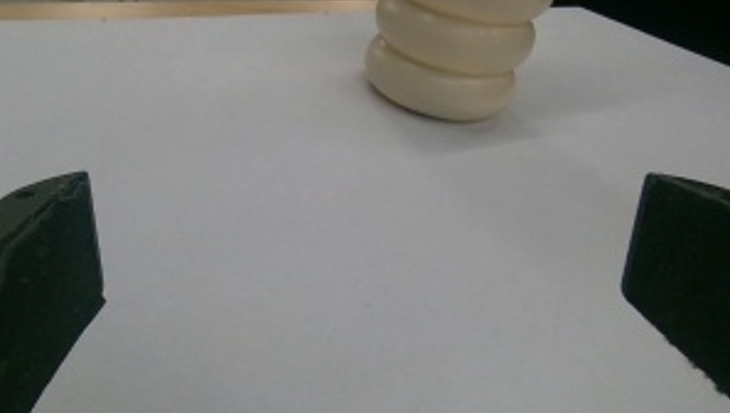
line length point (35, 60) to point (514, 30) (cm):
29.3
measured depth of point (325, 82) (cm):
36.8
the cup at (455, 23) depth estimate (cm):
31.4
